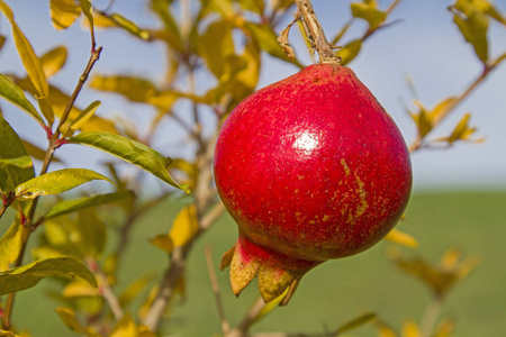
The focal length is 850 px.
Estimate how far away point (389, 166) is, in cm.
34.2
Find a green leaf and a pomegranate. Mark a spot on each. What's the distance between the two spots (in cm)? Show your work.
Green leaf: pixel (129, 153), depth ≈ 34.3 cm
Pomegranate: pixel (308, 176), depth ≈ 33.4 cm
Offset across the image ≈ 7.2 cm
Depth offset = 34.3 − 33.4 = 0.9 cm
Total distance = √(offset across the image² + depth offset²) = √(7.2² + 0.9²) = 7.3 cm
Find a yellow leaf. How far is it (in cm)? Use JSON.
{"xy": [184, 226], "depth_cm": 51.7}
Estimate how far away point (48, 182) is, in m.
0.350
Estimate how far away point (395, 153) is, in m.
0.345
